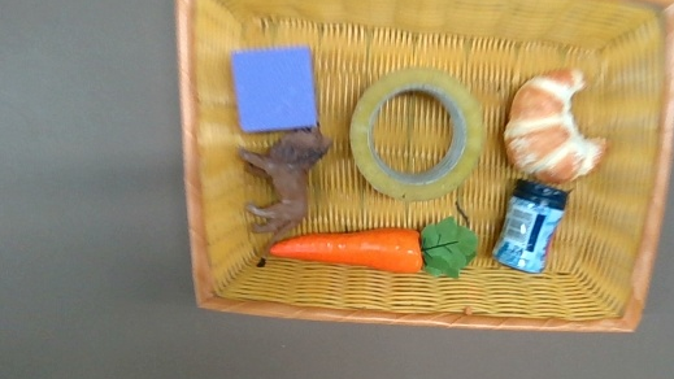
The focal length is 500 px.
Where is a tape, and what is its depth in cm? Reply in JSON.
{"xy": [433, 183], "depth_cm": 42.6}
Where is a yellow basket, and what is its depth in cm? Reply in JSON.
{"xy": [496, 30], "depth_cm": 42.8}
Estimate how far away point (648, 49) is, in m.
0.408
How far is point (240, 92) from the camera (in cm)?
38.6
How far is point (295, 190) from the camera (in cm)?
44.2
